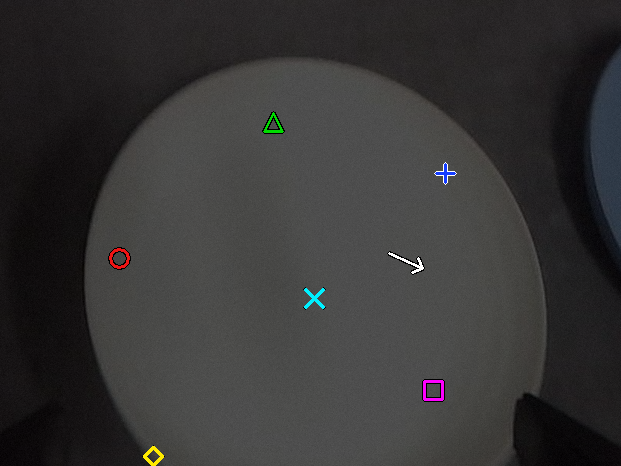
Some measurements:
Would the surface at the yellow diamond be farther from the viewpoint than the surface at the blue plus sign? Nope
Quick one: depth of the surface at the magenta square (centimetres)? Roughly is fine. ~31 centimeters
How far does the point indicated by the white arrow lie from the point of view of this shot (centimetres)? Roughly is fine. ~33 centimeters
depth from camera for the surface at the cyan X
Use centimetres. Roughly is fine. ~31 centimeters
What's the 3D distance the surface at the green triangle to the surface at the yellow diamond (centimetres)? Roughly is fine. ~16 centimeters
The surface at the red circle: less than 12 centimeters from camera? Nope
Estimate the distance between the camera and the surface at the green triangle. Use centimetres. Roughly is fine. ~33 centimeters
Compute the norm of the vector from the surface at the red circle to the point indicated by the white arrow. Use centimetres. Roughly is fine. ~14 centimeters
